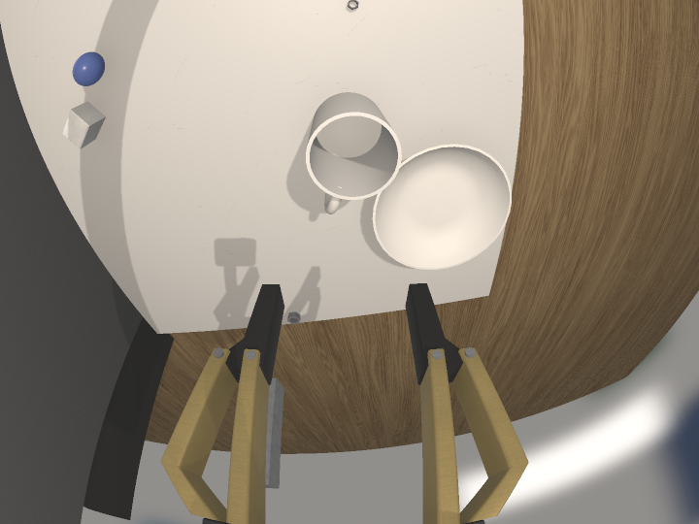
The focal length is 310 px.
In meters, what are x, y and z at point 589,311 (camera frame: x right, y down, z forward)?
(2.003, 0.417, 1.975)

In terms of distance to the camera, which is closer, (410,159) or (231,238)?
(410,159)

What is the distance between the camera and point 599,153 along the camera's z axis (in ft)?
3.588

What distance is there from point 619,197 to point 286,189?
190.3 centimetres

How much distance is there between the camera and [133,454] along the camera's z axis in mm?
1151

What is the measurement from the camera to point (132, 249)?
0.385 meters

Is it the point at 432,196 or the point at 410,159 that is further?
the point at 432,196

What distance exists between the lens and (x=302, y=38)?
0.772ft

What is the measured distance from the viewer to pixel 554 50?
2.649ft

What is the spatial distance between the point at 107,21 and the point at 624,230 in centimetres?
240.7

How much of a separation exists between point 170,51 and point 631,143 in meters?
1.902

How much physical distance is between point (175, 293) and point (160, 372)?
64.41 inches

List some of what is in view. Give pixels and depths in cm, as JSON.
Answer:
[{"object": "mug", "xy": [351, 149], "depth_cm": 31.4}, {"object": "bowl", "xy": [443, 207], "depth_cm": 36.7}, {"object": "block", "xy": [83, 124], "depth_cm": 22.3}, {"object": "nut", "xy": [294, 317], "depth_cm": 48.3}, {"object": "ball", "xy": [88, 69], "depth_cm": 18.7}]

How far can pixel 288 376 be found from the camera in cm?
220.2

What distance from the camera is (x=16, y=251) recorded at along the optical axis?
0.267m

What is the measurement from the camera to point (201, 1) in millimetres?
195

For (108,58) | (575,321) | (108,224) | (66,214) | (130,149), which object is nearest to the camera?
(108,58)

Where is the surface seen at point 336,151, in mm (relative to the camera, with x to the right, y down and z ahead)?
(-14, -119, 315)
